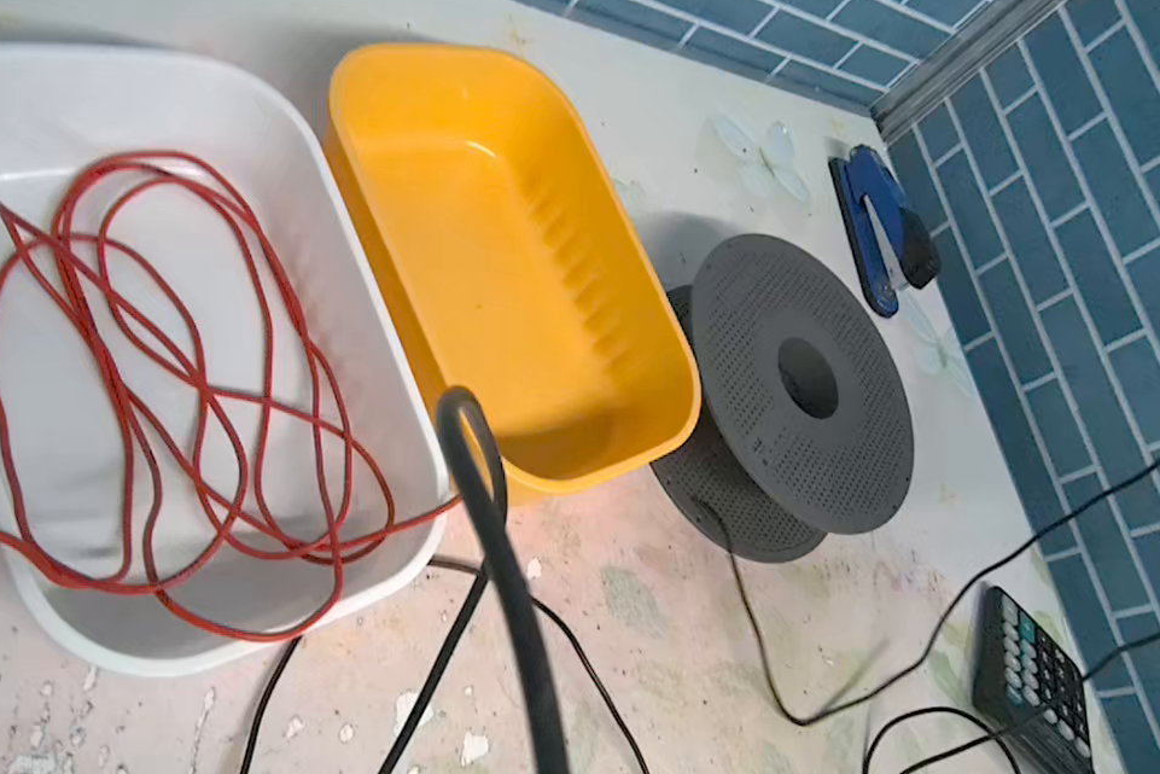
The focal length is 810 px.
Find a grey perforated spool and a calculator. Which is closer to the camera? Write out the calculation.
Grey perforated spool: pixel (781, 339), depth ~ 53.1 cm
Calculator: pixel (1030, 682), depth ~ 62.4 cm
Depths: 53.1 < 62.4
Closer: grey perforated spool
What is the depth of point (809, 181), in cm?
75.0
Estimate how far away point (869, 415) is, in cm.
55.5
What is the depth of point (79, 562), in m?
0.329
